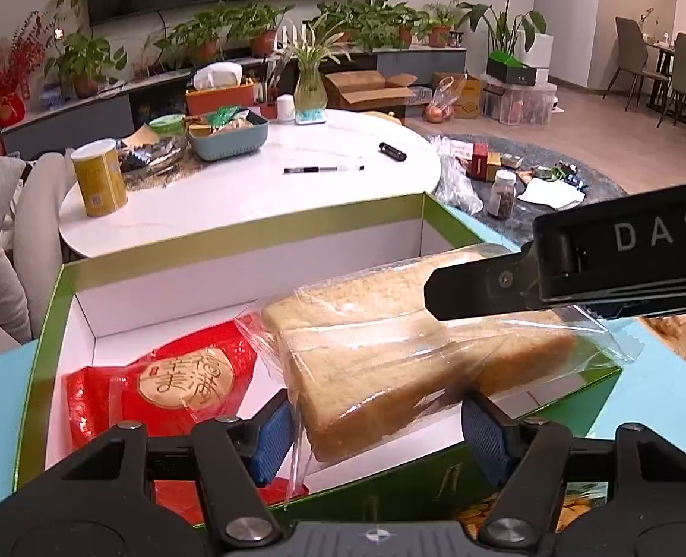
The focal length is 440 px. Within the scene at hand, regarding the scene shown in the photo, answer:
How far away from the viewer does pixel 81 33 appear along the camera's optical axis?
1666mm

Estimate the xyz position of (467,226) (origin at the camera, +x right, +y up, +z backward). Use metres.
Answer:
(0.082, 0.035, -0.286)

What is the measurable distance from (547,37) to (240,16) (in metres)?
2.134

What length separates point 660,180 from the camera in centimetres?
204.5

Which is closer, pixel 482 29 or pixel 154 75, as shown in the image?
pixel 154 75

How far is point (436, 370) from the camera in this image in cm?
12.8

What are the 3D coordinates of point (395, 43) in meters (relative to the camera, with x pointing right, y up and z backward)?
(0.282, 1.379, -2.332)

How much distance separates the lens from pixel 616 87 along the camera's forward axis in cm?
363.8

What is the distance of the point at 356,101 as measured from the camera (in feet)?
6.465

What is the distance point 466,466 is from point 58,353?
230 mm

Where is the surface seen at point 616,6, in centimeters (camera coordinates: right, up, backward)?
(254.2, 265.8, -306.5)

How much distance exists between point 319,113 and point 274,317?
3.284 feet

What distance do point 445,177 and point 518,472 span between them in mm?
797

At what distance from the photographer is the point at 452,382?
129 mm

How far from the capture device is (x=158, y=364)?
0.194 metres

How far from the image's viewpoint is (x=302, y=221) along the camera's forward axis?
308mm

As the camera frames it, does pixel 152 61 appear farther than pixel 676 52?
No

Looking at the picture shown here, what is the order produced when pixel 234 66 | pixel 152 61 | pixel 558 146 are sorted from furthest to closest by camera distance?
pixel 558 146 → pixel 152 61 → pixel 234 66

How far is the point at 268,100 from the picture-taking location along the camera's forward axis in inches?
42.18

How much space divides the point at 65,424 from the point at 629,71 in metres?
4.721

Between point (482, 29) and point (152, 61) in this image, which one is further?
point (482, 29)

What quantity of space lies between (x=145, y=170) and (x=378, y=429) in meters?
0.810

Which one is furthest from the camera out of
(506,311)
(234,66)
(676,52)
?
(676,52)
